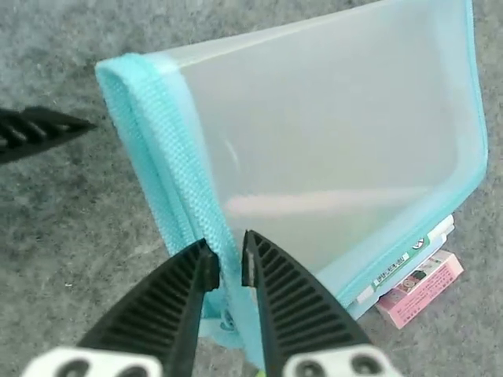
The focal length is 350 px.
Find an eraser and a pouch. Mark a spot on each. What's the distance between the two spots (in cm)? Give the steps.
Eraser: at (420, 290), depth ≈ 22.6 cm
Pouch: at (330, 149), depth ≈ 19.6 cm
Difference in the image plane ≈ 10.7 cm
Depth difference = 22.6 − 19.6 = 3.0 cm
Distance = √(difference in the image plane² + depth difference²) = √(10.7² + 3.0²) = 11.1 cm
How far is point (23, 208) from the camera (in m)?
0.178
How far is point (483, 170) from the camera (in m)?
0.247
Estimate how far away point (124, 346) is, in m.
0.077
